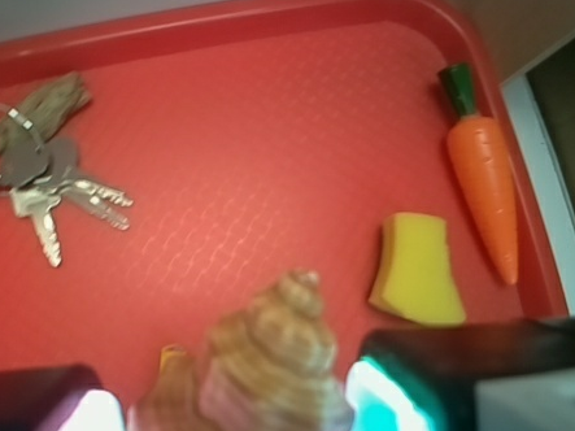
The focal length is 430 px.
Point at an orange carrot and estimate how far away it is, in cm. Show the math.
Location: (486, 179)
Endpoints: (446, 69), (518, 261)
Span in pixels = sqrt((518 - 446)^2 + (261 - 69)^2) = 205 px
True span: about 11.4 cm
Distance from the camera = focal length * true span / span in pixels = 430 * 11.4 / 205 = 23.9 cm
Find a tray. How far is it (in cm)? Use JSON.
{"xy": [230, 43], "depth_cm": 25.0}
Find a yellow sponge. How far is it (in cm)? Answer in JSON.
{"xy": [418, 270], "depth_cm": 21.0}
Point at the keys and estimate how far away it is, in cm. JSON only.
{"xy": [36, 183], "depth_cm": 22.6}
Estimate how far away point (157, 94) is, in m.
0.24
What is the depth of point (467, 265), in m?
0.24
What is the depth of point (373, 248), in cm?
24.1
